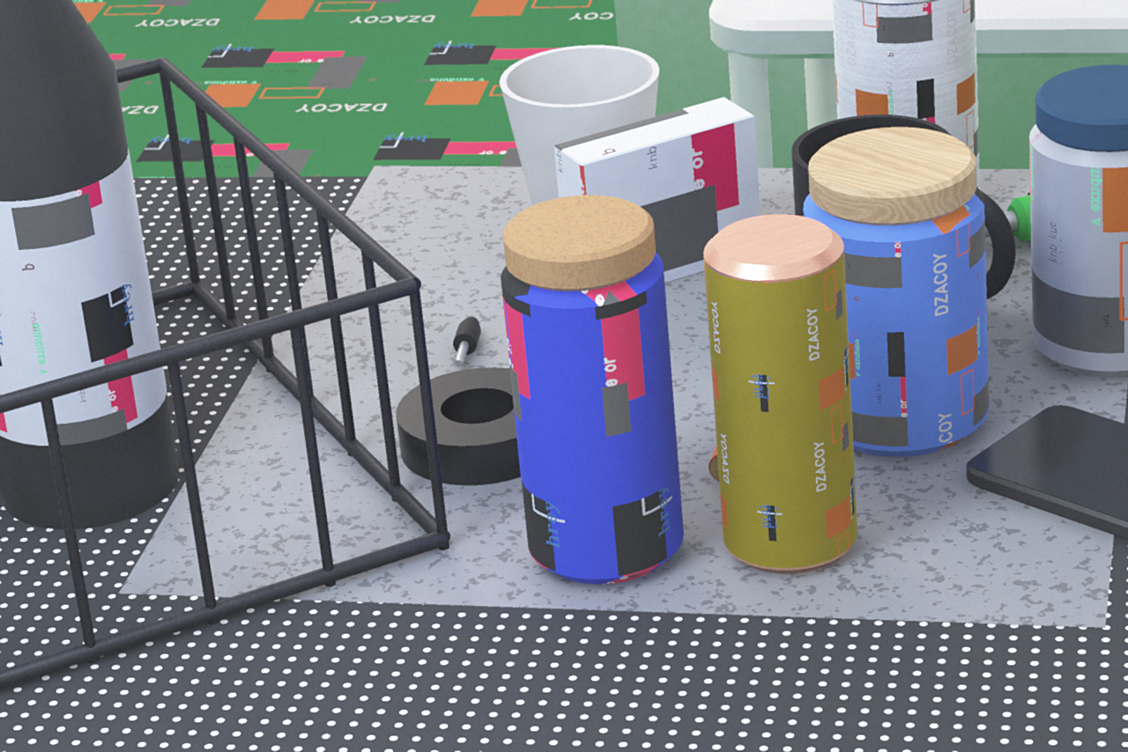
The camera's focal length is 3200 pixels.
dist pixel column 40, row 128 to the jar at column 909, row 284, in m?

About 0.35m.

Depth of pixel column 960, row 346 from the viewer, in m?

About 1.30m.

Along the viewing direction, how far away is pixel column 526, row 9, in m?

About 3.66m.

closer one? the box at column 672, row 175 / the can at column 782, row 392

The can.

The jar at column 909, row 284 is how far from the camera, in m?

About 1.28m.

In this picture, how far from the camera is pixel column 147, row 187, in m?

About 1.64m.

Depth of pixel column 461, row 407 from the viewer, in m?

About 1.37m.

